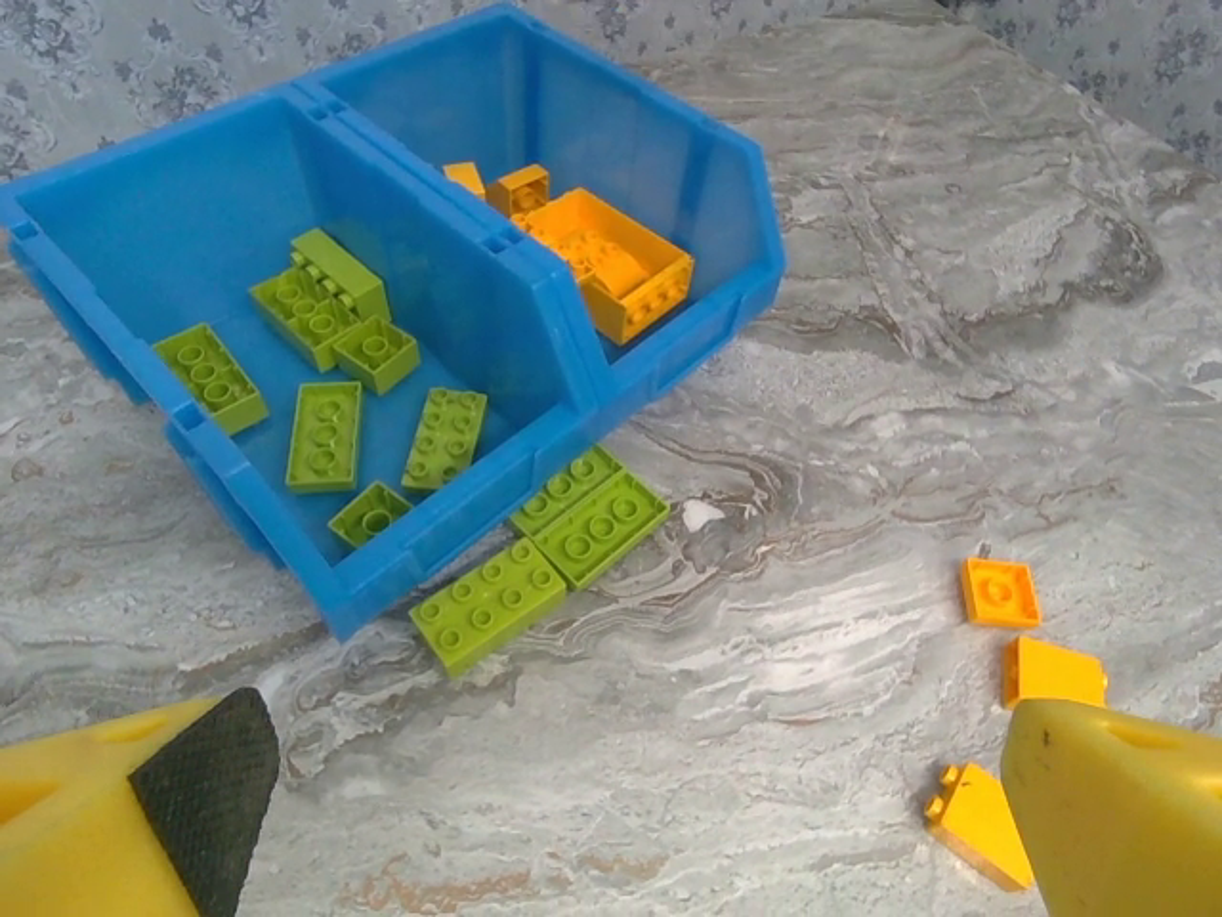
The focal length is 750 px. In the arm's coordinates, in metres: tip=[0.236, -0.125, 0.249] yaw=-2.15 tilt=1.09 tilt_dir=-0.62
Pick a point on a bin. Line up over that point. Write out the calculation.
Bin: pixel (115, 251)
Spot straight below the gripper: below the picture
Offset right in the picture ≈ -0.244 m
Offset up in the picture ≈ 0.275 m
Picture right, in the arm's axes = (cos(yaw), sin(yaw)) = (cos(-2.15), sin(-2.15)) = (-0.547, -0.837)
Picture up, in the arm's axes = (-sin(yaw), cos(yaw)) = (0.837, -0.547)
Move = offset right × picture right + offset up × picture up = -0.244 × (-0.547, -0.837) + 0.275 × (0.837, -0.547) = (0.364, 0.054) m
Target = tip + move = (0.236, -0.125) + (0.364, 0.054) = (0.600, -0.071) m
Distance to move = √(0.364² + 0.054²) = 0.368 m
Lined up to begin with (within 0.02 m)? 0.368 ≥ 0.02, so no
